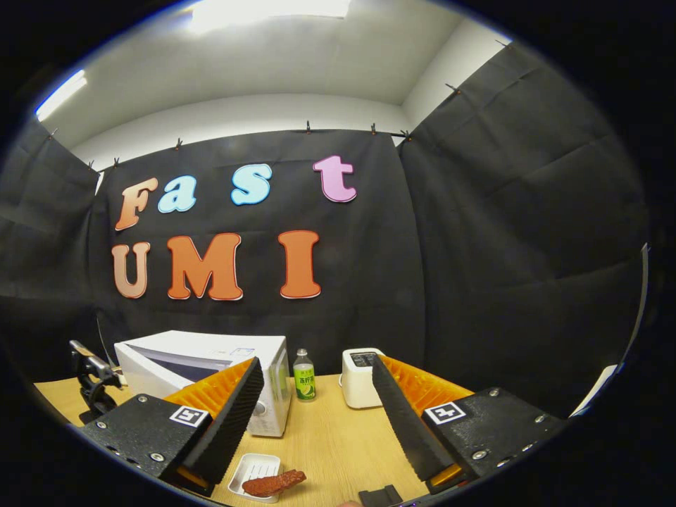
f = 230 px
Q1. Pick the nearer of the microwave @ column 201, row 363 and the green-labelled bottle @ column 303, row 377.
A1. The microwave

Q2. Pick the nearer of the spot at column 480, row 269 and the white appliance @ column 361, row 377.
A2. The white appliance @ column 361, row 377

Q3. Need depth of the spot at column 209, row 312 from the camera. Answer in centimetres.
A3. 75 centimetres

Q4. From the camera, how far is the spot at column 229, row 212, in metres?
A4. 0.85 metres

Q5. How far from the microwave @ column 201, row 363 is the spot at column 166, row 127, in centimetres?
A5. 243 centimetres

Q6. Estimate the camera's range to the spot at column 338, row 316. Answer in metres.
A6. 0.84 metres

